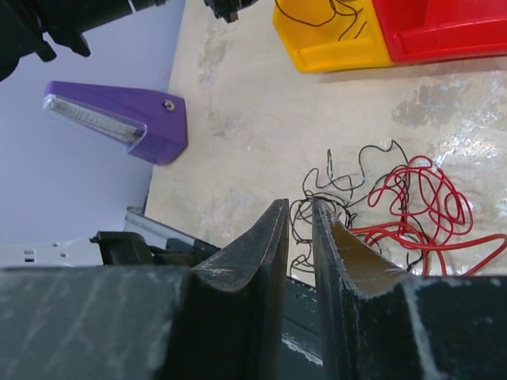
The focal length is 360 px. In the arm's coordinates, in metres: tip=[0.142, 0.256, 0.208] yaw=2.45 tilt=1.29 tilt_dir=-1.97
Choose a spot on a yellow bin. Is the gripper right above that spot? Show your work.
Yellow bin: pixel (346, 43)
Where the gripper would land: (475, 238)
Error right in the picture ~ -0.075 m
Error up in the picture ~ 0.181 m
Picture right, in the arm's axes = (cos(yaw), sin(yaw)) = (cos(2.45), sin(2.45)) = (-0.770, 0.638)
Picture up, in the arm's axes = (-sin(yaw), cos(yaw)) = (-0.638, -0.770)
Move = error right * picture right + error up * picture up = -0.075 * (-0.770, 0.638) + 0.181 * (-0.638, -0.770) = (-0.058, -0.187) m
New position = tip + move = (0.142, 0.256) + (-0.058, -0.187) = (0.084, 0.069) m
Distance to move = sqrt((-0.058)**2 + (-0.187)**2) = 0.196 m
Lined up (within 0.02 m)? 0.196 >= 0.02, so no
